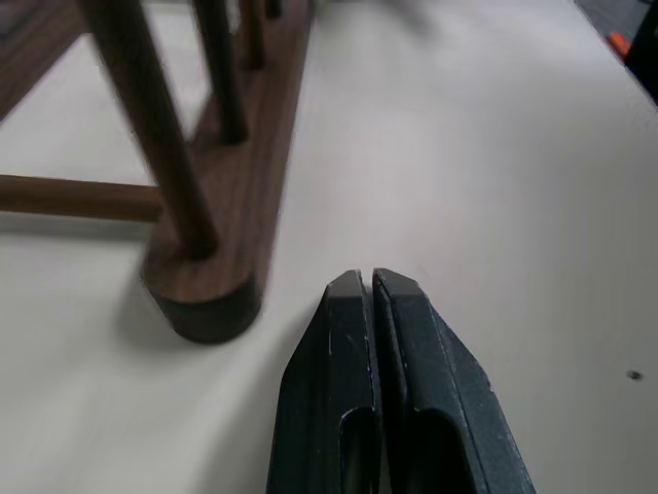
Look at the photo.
Calculate the distance from the spot at pixel (361, 360) to the spot at pixel (276, 20). Measure in inches. No need to be exact. Answer in a sentence.

The straight-line distance between the spot at pixel (361, 360) and the spot at pixel (276, 20) is 5 inches.

I need the actual distance from the spot at pixel (40, 90) to the spot at pixel (276, 132), not the on-screen one. Measure in inches. No need to be exact. Answer in a sentence.

A string stretched from the spot at pixel (40, 90) to the spot at pixel (276, 132) would measure 4 inches.

Please compute the straight-line distance between the spot at pixel (290, 241) and the spot at pixel (167, 188). Measure in inches. No need to be exact. Answer in a sentence.

The spot at pixel (290, 241) and the spot at pixel (167, 188) are 2 inches apart.

I'd like the distance from the camera to the spot at pixel (40, 90). Measure in inches. No need to be exact. Answer in a sentence.

In camera coordinates, the spot at pixel (40, 90) has a depth of 6 inches.

Range to the spot at pixel (276, 20)? Measure in inches. No need to be exact. Answer in a sentence.

The range from the camera to the spot at pixel (276, 20) is 6 inches.

Depth of the spot at pixel (361, 360) from the viewer? Measure in inches. No need to be exact. Answer in a sentence.

The camera is separated from the spot at pixel (361, 360) by 3 inches.

distance camera the spot at pixel (276, 132)
Measure in inches. No need to be exact. Answer in a sentence.

The distance between the camera and the spot at pixel (276, 132) comes out to 5 inches.

